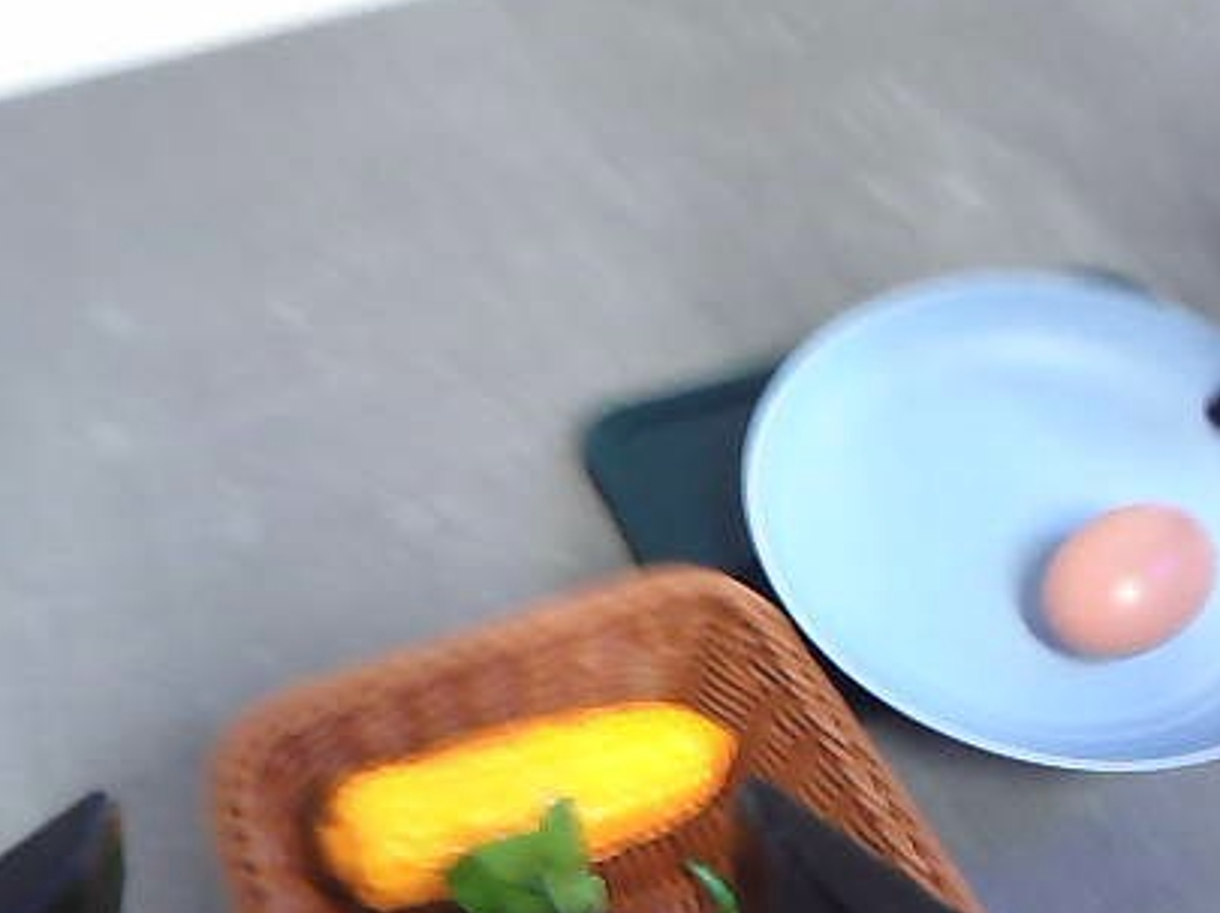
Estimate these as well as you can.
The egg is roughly 6.5 centimeters across.
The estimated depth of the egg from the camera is 49.5 centimeters.
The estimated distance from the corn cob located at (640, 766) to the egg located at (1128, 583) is 19.9 centimeters.
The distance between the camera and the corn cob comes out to 43.9 centimeters.
